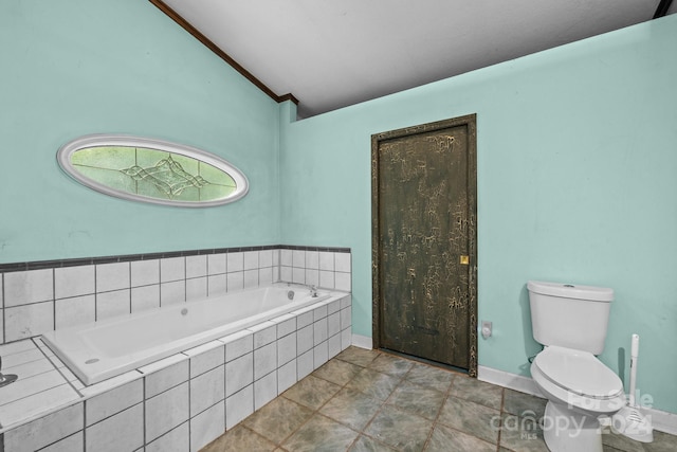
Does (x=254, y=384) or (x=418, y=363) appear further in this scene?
(x=418, y=363)

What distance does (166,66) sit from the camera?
209 cm

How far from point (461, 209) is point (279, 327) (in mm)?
1517

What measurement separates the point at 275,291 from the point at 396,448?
1652mm

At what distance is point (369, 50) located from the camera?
2184 millimetres

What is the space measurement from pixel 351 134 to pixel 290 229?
3.79ft

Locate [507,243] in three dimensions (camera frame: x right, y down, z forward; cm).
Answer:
(114, 12, 185)

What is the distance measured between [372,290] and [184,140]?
6.56 ft

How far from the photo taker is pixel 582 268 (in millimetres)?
1638

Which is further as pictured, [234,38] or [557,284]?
[234,38]

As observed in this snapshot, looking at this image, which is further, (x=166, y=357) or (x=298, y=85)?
(x=298, y=85)

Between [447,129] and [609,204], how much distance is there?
1070mm

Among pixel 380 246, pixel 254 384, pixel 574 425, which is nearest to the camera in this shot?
pixel 574 425

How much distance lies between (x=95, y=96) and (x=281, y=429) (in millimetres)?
2296

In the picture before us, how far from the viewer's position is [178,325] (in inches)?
81.1

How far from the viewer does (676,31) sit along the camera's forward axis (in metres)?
1.43

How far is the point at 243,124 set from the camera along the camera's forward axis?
2633mm

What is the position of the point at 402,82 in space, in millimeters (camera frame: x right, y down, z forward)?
(571, -1284, 2439)

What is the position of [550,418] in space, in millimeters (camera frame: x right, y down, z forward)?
(1056, 959, 1361)

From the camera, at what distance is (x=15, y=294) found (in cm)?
146

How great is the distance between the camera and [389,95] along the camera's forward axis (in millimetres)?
2285

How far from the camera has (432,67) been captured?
7.35 feet

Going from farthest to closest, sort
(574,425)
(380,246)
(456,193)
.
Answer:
1. (380,246)
2. (456,193)
3. (574,425)
